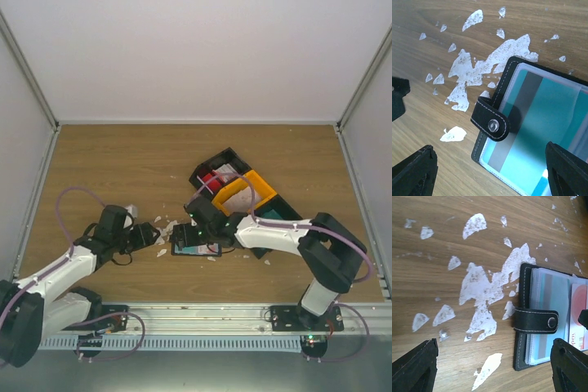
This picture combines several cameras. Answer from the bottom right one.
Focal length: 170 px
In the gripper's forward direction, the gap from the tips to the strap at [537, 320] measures 54 mm.
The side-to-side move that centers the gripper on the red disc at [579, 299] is 109 mm right.
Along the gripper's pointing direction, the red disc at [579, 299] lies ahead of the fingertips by 119 mm.
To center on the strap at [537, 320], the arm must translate right.
